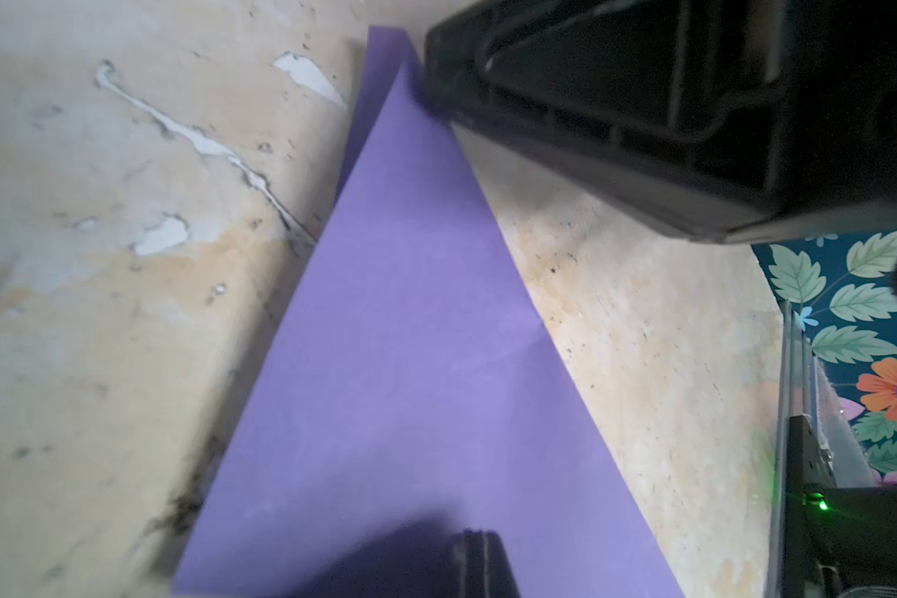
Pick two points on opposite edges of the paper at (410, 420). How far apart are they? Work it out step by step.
True size ≈ 10.9 cm
Edges: (195, 527), (555, 348)
Size in pixels = √((555 - 195)² + (527 - 348)²) = 402 px
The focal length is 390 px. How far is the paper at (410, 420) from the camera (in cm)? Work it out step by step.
Distance = focal length · true size / size in pixels = 390 · 10.9 / 402 = 10.6 cm
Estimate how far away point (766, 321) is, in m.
0.388
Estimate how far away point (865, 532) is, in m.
0.245
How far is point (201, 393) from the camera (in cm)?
7.5
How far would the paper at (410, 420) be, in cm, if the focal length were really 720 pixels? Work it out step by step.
Distance = focal length · true size / size in pixels = 720 · 10.9 / 402 = 19.5 cm
